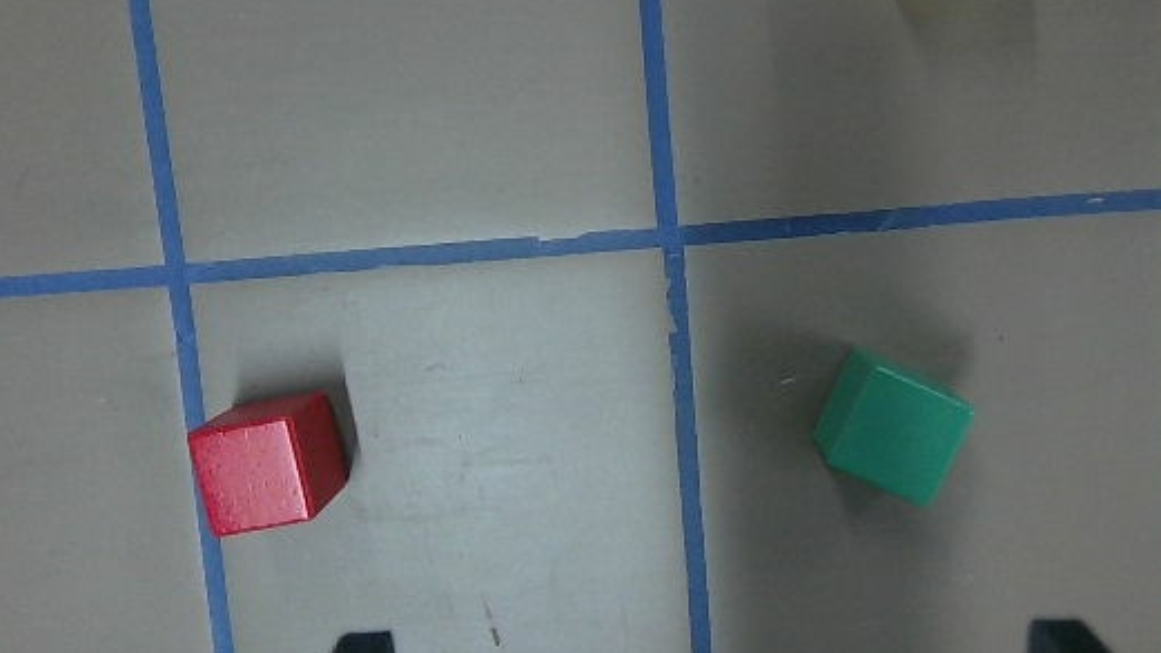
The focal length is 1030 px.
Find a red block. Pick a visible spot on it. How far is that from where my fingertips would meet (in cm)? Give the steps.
Where the fingertips would meet: at (703, 648), depth ≈ 16.0 cm
Red block: at (268, 462), depth ≈ 45.5 cm
Ahead = object depth − fingertip depth = 45.5 − 16.0 = 29.5 cm
Right of the fingertips ≈ -16.8 cm
Down from the fingertips ≈ 2.4 cm
Straight-line distance = √(ahead² + right² + down²) = √(29.5² + (-16.8)² + 2.4²) = 34.0 cm
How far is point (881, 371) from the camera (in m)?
0.449
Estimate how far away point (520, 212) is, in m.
0.492
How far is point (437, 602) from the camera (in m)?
0.518
